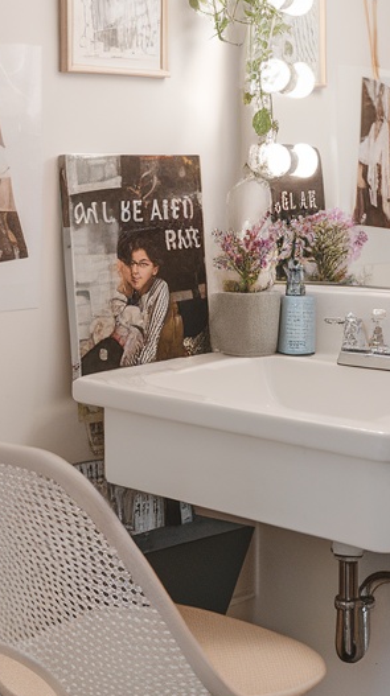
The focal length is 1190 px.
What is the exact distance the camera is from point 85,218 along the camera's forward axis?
2.36 meters

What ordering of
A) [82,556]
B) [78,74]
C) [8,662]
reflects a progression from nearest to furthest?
[82,556], [8,662], [78,74]

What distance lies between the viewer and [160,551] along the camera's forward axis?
2.32 meters

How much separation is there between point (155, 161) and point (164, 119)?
104 mm

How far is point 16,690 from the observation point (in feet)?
5.69

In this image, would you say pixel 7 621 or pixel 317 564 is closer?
pixel 7 621

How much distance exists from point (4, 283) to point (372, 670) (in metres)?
1.08

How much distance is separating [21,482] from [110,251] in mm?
933

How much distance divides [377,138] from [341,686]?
1.14m

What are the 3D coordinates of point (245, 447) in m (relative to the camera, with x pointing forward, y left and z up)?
(1.97, -0.08, -0.16)

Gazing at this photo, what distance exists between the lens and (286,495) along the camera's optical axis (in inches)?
75.2

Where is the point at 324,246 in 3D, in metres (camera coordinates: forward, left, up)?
(2.47, -0.27, 0.21)

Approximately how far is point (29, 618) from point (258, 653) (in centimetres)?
41

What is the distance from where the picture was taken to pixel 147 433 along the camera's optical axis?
214cm

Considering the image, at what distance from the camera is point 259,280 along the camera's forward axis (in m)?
2.46

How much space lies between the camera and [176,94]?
2.54 m

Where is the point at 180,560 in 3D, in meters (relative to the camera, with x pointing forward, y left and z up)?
(2.37, 0.03, -0.41)

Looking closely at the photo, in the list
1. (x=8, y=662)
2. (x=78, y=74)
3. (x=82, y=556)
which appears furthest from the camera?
(x=78, y=74)

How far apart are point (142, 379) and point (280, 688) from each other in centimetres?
70

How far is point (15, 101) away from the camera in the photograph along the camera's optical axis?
2241 mm

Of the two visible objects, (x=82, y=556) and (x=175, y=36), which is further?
(x=175, y=36)

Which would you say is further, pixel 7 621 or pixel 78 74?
pixel 78 74

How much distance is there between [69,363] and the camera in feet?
7.94
